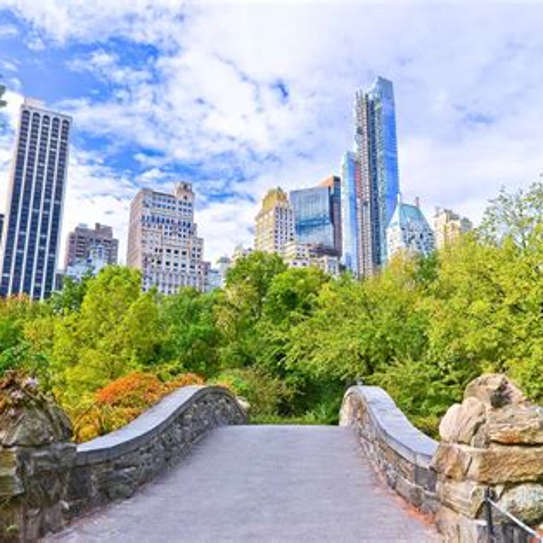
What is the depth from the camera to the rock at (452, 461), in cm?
373.2
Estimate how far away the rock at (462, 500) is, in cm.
352.1
